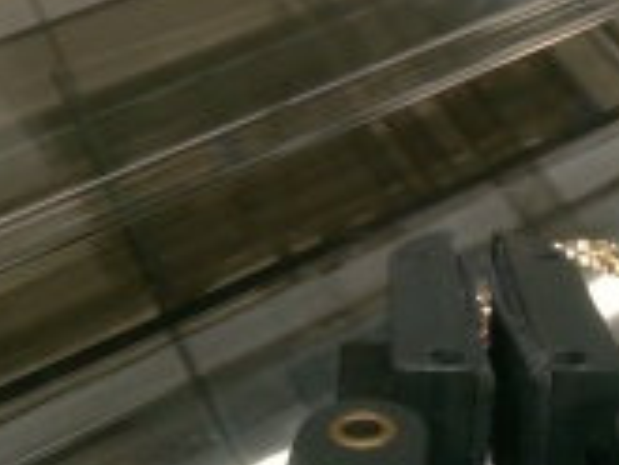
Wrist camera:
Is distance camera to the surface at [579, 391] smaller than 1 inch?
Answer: No
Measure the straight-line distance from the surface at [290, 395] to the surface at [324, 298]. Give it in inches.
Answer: 2.7
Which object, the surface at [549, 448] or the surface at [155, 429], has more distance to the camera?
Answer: surface at [155, 429]
